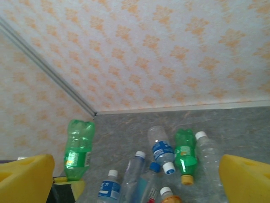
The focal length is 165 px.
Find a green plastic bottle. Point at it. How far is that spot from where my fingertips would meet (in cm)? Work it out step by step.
Where the fingertips would meet: at (137, 162), depth: about 9.3 cm
Green plastic bottle: at (78, 148), depth: about 35.9 cm
Ahead = object depth - fingertip depth = 35.9 - 9.3 = 26.6 cm
Right of the fingertips: about -12.8 cm
Down from the fingertips: about 7.0 cm
Straight-line distance = sqrt(ahead^2 + right^2 + down^2) = sqrt(26.6^2 + (-12.8)^2 + 7.0^2) = 30.3 cm
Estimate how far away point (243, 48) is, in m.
0.427
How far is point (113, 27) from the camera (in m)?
0.523
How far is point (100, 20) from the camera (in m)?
0.520
